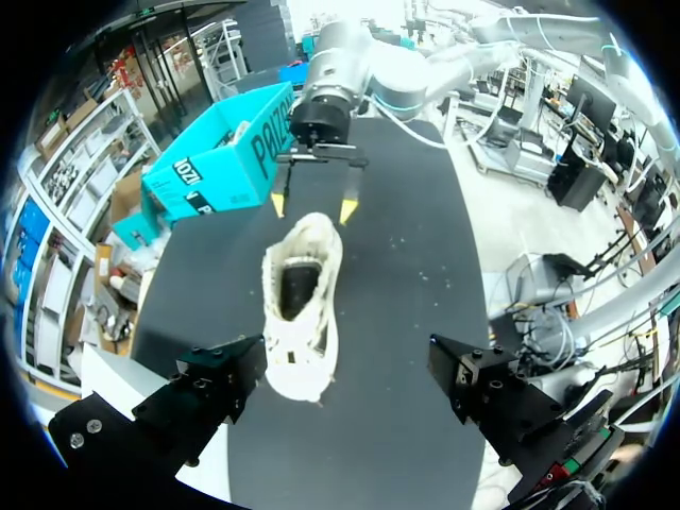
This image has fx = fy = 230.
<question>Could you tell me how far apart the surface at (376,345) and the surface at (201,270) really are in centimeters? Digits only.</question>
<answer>35</answer>
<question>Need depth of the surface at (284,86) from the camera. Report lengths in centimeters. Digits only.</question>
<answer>51</answer>
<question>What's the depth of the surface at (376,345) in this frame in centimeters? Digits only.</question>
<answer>29</answer>
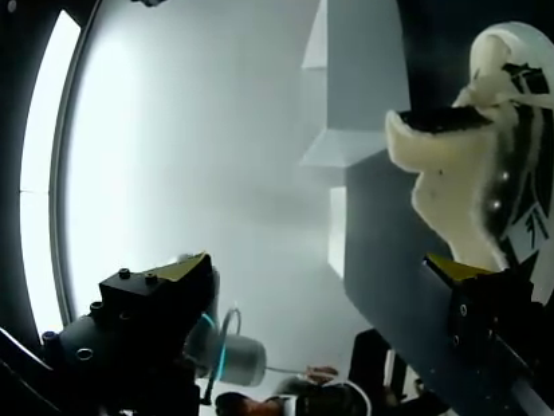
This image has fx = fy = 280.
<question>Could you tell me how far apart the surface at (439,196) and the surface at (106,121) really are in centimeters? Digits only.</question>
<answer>203</answer>
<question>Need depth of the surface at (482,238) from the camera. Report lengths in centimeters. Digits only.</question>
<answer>13</answer>
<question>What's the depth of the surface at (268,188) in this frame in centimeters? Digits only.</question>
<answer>162</answer>
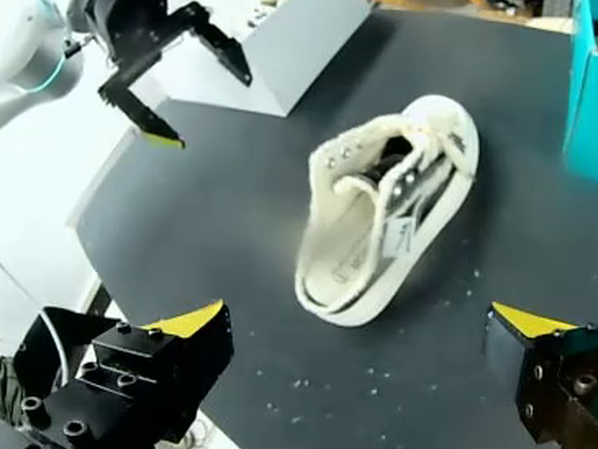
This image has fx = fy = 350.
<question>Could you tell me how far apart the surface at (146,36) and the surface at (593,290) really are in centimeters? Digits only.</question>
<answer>47</answer>
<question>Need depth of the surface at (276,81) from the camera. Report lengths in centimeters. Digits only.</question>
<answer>46</answer>
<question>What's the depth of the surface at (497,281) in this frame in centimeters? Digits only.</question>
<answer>27</answer>
